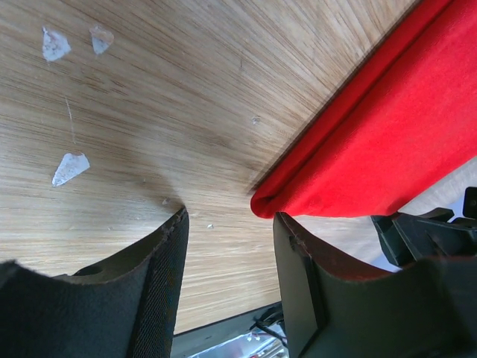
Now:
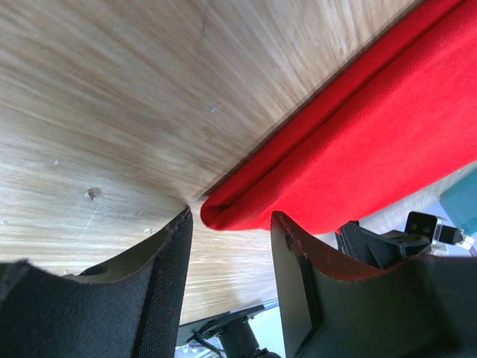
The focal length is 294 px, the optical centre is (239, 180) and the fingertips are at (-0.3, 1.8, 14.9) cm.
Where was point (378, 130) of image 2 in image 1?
[404, 111]
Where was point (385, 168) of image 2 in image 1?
[421, 144]
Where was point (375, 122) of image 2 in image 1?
[399, 106]
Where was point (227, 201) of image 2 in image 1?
[272, 192]
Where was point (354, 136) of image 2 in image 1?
[380, 121]
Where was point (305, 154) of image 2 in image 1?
[336, 143]
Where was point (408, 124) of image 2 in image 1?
[435, 101]
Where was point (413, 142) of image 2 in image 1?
[445, 116]
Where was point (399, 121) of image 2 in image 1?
[425, 100]
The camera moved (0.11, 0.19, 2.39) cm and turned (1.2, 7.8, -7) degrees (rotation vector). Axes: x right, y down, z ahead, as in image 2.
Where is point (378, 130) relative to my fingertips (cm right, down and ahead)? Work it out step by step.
Same point in image 1: (404, 111)
Lens distortion: small, but the parallax is too slight for a reliable depth
Estimated depth ≈ 15.6 cm
Right of the camera = (x − centre x) × depth / focal length = (378 − 239) × 15.6 / 294 = 7.4 cm
Down from the camera = (y − centre y) × depth / focal length = (130 − 180) × 15.6 / 294 = -2.7 cm
From the fingertips = (right, down, depth) − fingertips = (7.4, -2.7, 15.6) − (-0.3, 1.8, 14.9) = (7.7, -4.5, 0.7) cm
Would closing now pinch that exact spot? no
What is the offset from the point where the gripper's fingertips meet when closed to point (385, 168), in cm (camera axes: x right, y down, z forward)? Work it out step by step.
Same point in image 1: (421, 144)
Lens distortion: small
Corrected for the turn = (421, 144) rotated by (-1.2, -7.8, 7) degrees = (372, 171)
Parallax in x = 372 − 385 = -13 px
Pixels from centre = 372 − 239 = 133 px
Depth = (focal length × move right − pixels from centre × move ahead) / parallax = (294 × 0.11 − 133 × 2.39) / (-13) = (32.34 − 317.87) / (-13) = -285.53 / (-13) = 22.0 cm
Right of the camera ≈ 11.1 cm
Down from the camera ≈ -0.9 cm
From the fingertips = (right, down, depth) − fingertips = (11.1, -0.9, 22.0) − (-0.3, 1.8, 14.9) = (11.4, -2.7, 7.1) cm
Would closing now pinch that exact spot? no
